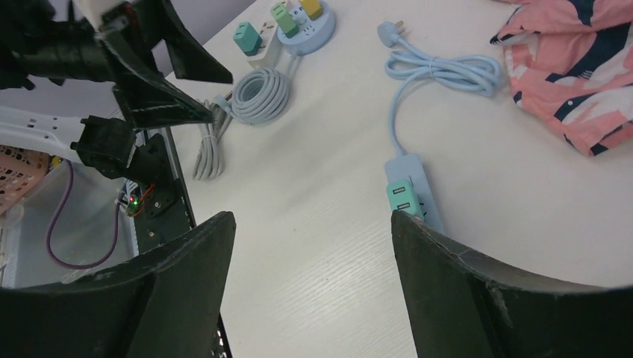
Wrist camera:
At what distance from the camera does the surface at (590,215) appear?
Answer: Estimated at 31.1 cm.
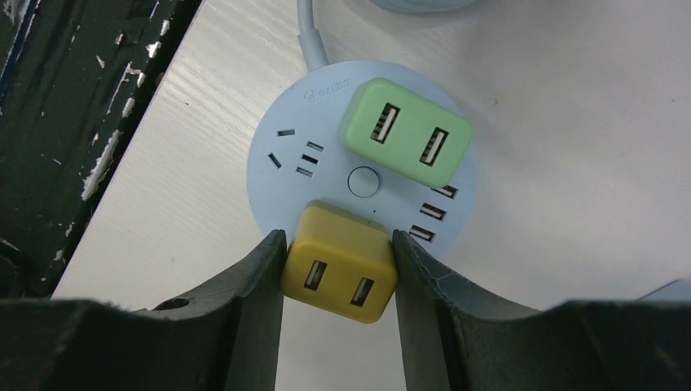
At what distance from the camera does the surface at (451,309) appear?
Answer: Estimated at 6.8 cm.
